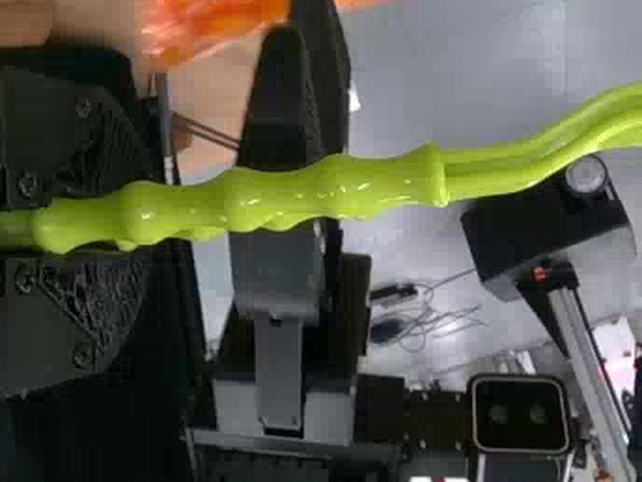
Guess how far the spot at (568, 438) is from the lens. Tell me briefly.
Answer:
Approximately 0.34m.
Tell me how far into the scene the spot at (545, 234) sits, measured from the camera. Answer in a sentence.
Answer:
I'd say 2.57m.
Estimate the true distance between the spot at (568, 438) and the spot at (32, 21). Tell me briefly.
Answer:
Around 1.23m.
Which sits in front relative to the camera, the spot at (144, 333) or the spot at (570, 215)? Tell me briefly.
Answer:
Looks like the spot at (144, 333).
